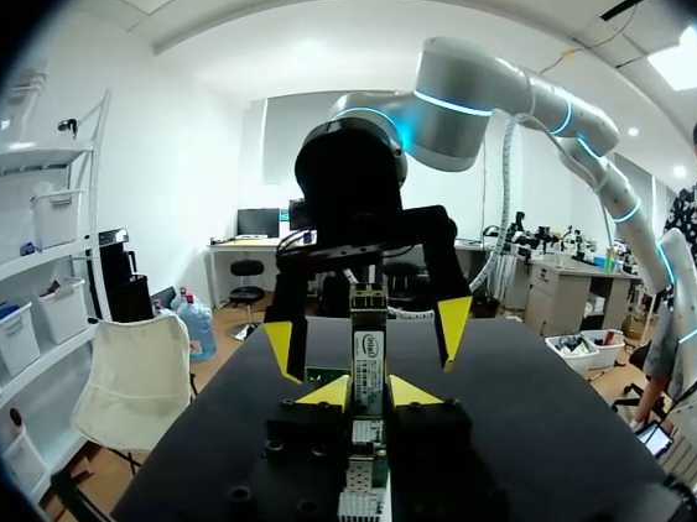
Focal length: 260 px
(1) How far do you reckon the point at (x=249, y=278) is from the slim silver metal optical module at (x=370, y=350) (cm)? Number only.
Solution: 307.6
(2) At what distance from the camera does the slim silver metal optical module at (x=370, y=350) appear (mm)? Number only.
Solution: 99
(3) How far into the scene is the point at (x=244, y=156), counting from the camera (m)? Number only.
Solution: 2.999
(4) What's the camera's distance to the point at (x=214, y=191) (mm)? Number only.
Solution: 2584
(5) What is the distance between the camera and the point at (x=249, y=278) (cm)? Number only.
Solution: 293.3
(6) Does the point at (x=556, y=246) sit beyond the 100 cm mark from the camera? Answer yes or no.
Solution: yes
